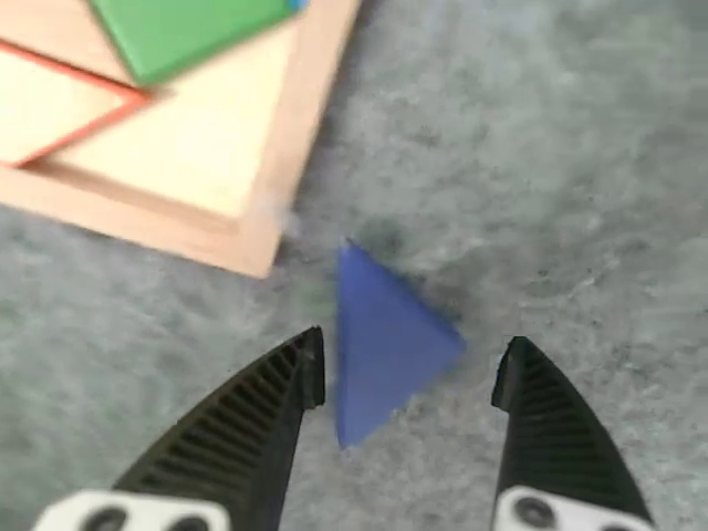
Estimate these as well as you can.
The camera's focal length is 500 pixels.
The estimated depth of the small blue triangle at [382, 339] from the camera is 13.4 centimeters.
The image puts point [534, 139] at a depth of 12.6 centimeters.
Looking through the camera, the square wooden tray at [300, 144] is about 12.2 centimeters away.
The estimated depth of point [607, 85] from the camera is 12.2 centimeters.
Out of point [643, 99] and point [686, 299], the one further from the camera is point [686, 299].
The direct distance between the square wooden tray at [300, 144] and the small blue triangle at [382, 339] works out to 5.5 centimeters.
From the camera's viewpoint, the closer of point [642, 378] and point [183, 193] is point [183, 193].
Between point [642, 378] and point [607, 85], the distance is 9.2 centimeters.
